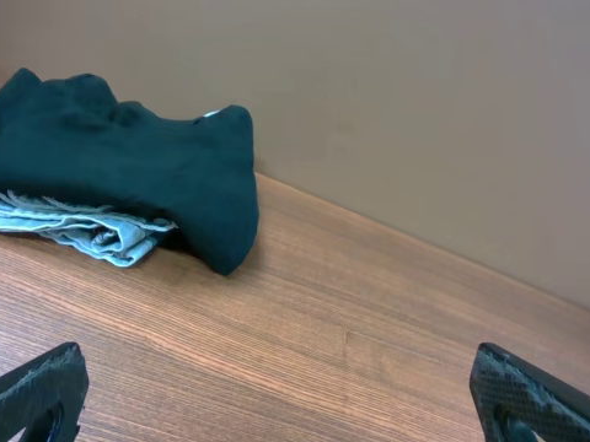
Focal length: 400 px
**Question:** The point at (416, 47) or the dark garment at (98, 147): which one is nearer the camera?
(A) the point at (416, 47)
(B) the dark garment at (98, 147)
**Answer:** B

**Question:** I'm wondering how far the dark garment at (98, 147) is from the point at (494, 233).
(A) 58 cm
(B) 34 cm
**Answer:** A

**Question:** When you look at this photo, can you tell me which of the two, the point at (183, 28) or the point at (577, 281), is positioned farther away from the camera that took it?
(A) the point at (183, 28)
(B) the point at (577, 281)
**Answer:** B

